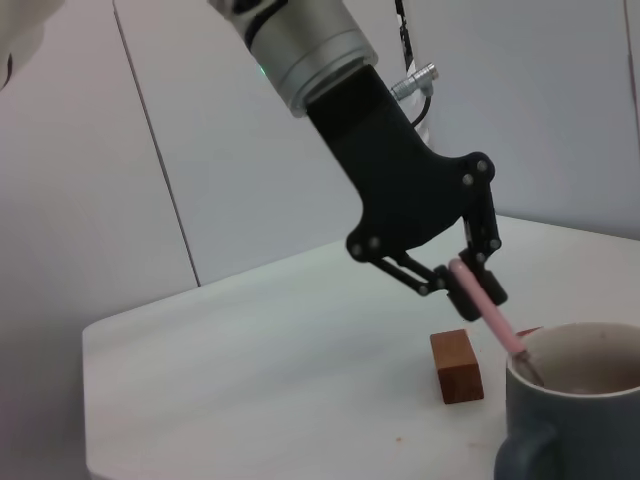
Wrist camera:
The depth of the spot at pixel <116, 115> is 32 in.
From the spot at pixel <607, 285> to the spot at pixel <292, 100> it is 16 in.
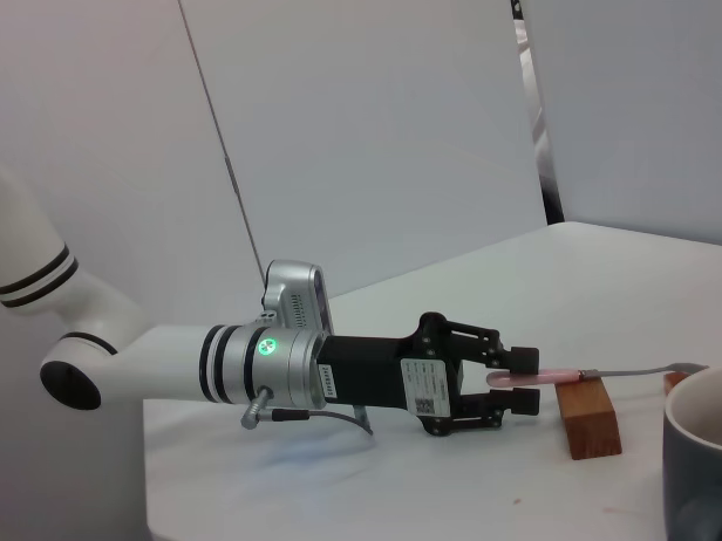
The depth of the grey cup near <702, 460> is 11 in.
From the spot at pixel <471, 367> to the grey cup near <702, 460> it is 13 in.
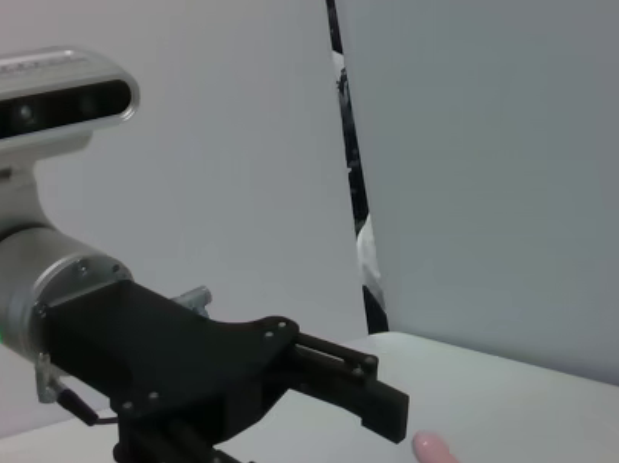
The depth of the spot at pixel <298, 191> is 39 in.
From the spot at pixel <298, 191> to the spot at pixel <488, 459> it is 17 in.
